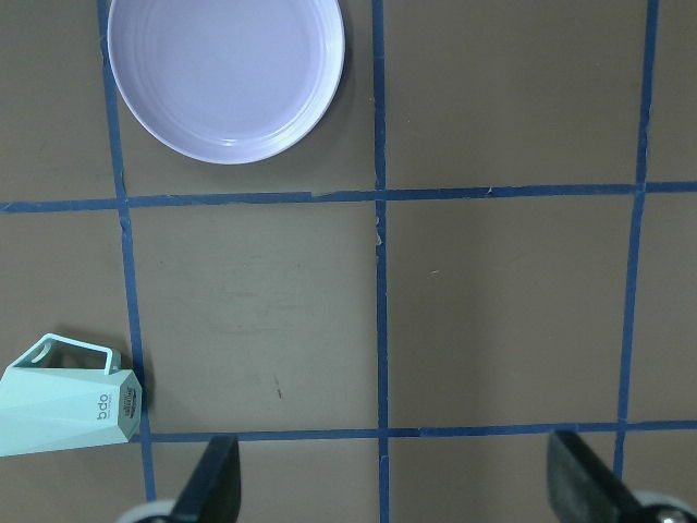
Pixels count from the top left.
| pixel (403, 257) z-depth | 48.3 cm. |
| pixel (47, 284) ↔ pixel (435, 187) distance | 38.4 cm. |
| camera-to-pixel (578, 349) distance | 49.8 cm. |
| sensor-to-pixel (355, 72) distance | 45.4 cm. |
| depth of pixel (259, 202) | 47.4 cm. |
